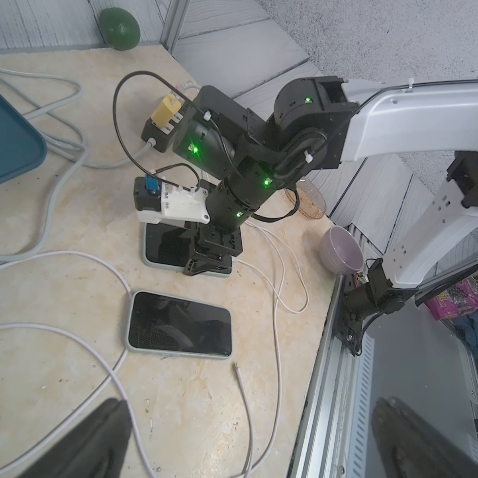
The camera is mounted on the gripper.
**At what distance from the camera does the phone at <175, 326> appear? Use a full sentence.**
The depth of the phone at <175, 326> is 35.5cm.

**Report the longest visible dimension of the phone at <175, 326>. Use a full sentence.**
The object referred to as the phone at <175, 326> is roughly 14.5cm long.

